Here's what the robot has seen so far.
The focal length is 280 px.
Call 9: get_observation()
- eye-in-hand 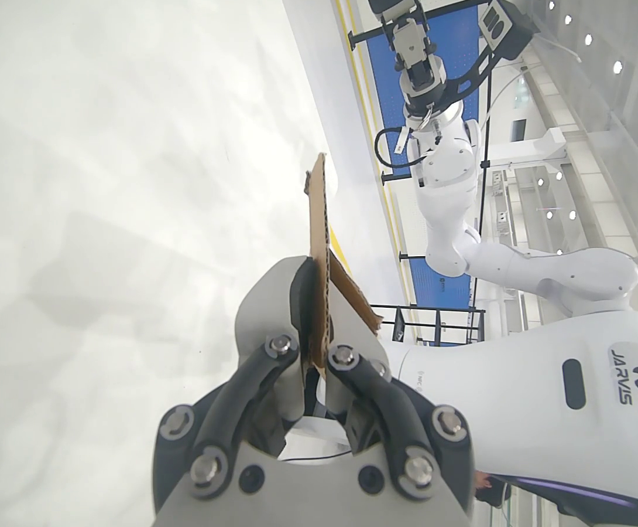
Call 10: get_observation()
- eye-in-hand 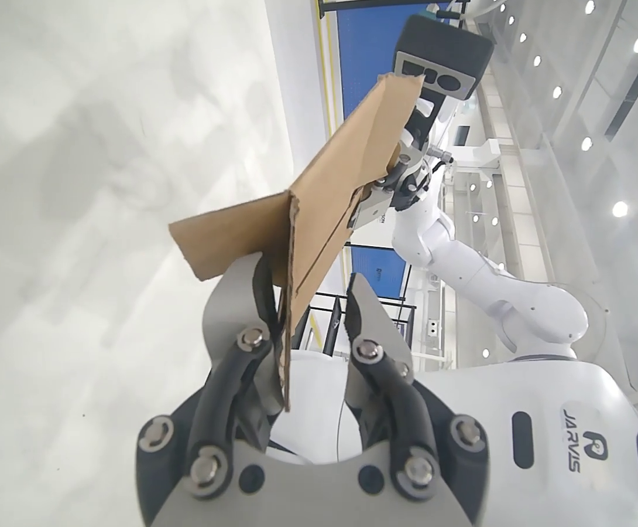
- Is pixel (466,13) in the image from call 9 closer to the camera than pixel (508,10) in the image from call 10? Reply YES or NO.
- YES
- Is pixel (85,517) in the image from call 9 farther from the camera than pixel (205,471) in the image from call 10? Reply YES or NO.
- YES
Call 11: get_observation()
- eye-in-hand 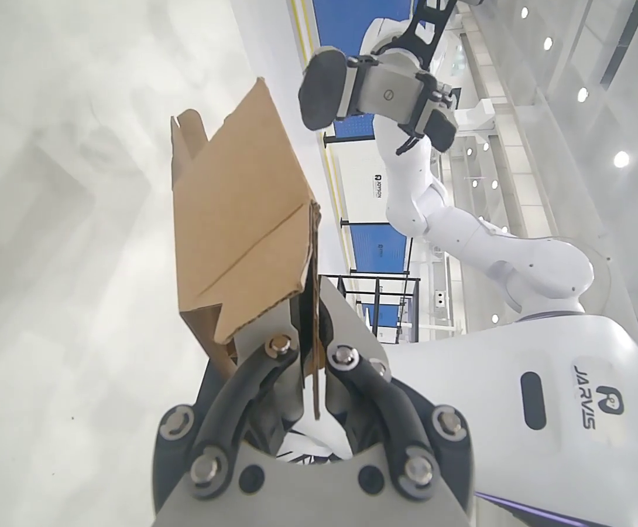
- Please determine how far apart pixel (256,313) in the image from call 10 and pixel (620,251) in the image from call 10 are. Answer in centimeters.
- about 476.9 cm
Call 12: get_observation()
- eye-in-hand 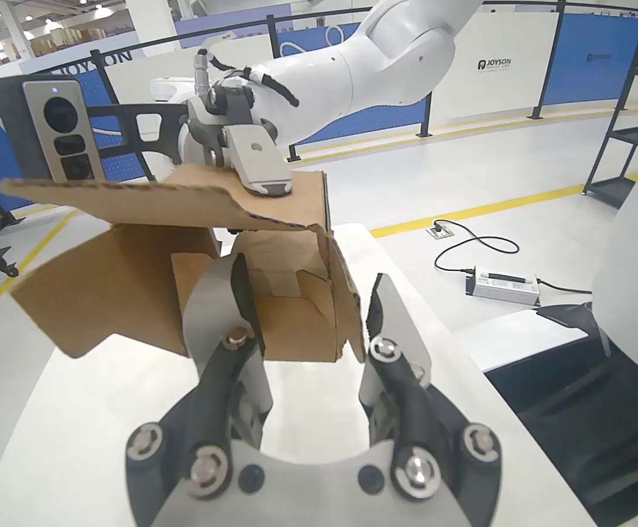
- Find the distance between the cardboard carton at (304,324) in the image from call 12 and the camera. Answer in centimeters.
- about 13.9 cm
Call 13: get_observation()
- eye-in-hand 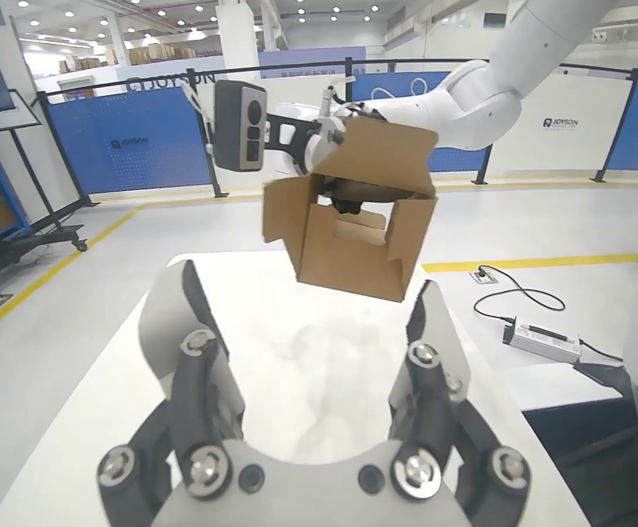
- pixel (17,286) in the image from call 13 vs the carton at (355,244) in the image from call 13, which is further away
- pixel (17,286) in the image from call 13
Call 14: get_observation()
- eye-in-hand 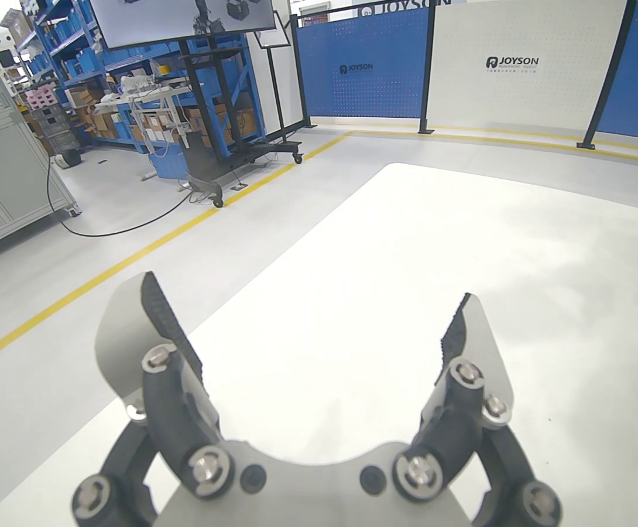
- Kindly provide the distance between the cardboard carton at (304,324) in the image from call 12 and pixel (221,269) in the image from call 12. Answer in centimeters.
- about 5.0 cm
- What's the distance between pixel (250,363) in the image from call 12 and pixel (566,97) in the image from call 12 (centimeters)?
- about 472.6 cm
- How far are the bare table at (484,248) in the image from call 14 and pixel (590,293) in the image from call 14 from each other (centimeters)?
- about 15.9 cm
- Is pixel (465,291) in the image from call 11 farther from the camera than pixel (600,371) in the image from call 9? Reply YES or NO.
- YES
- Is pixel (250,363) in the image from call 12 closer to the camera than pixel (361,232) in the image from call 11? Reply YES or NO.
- YES
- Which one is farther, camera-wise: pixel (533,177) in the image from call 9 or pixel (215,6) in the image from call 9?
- pixel (533,177) in the image from call 9
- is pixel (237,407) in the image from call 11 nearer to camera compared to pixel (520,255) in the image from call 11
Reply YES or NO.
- YES
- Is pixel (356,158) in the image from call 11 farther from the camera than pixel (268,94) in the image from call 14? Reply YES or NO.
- YES
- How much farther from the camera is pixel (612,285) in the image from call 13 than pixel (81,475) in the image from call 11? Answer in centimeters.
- 128.5 cm
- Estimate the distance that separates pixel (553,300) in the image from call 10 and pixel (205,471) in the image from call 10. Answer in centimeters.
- about 61.6 cm
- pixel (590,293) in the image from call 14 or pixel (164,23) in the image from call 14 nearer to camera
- pixel (590,293) in the image from call 14
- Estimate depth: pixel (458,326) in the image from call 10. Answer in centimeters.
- about 510.7 cm
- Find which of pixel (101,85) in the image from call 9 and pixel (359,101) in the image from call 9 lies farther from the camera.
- pixel (359,101) in the image from call 9
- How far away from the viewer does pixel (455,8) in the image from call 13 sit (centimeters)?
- about 450.4 cm
